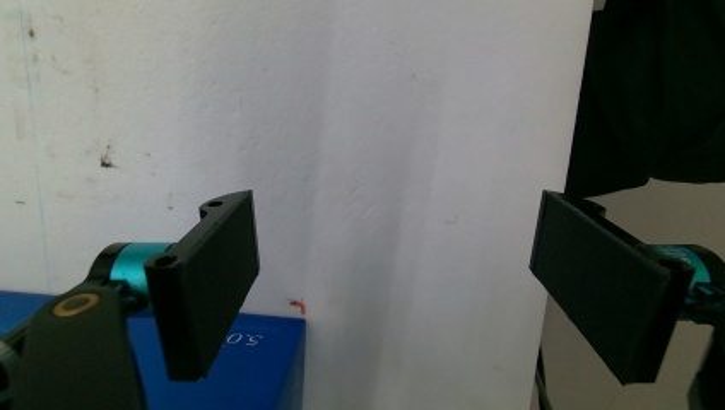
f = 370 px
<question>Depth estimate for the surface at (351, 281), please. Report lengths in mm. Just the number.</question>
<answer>216</answer>
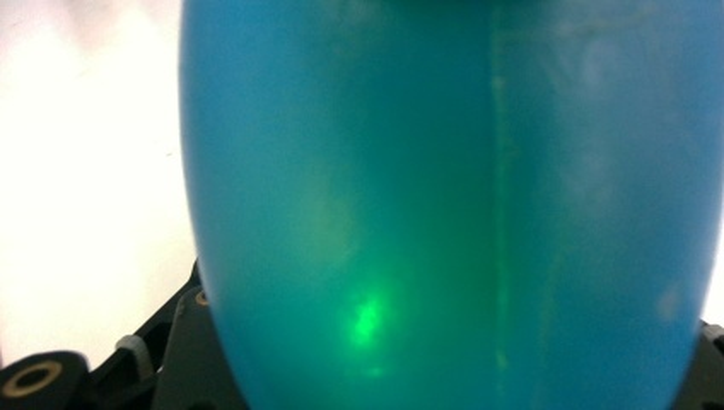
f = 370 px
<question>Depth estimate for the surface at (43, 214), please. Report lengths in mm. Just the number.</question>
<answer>224</answer>
